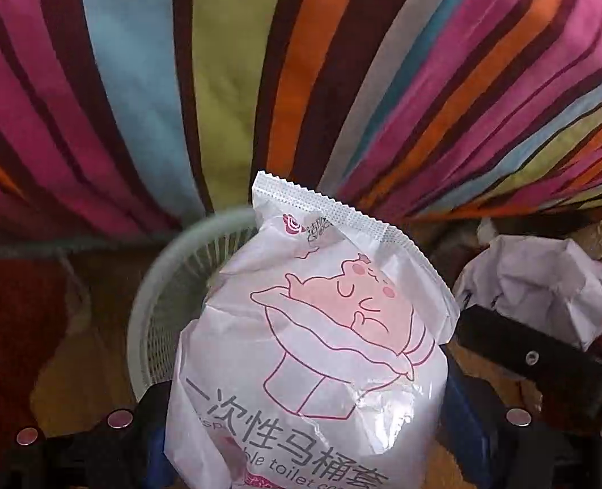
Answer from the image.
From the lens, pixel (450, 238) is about 55.1 centimeters away.
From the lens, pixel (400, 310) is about 9.1 centimeters away.
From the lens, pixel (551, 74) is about 14.2 centimeters away.
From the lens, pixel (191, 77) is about 13.1 centimeters away.
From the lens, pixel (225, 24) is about 10.9 centimeters away.
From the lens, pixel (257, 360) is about 7.6 centimeters away.
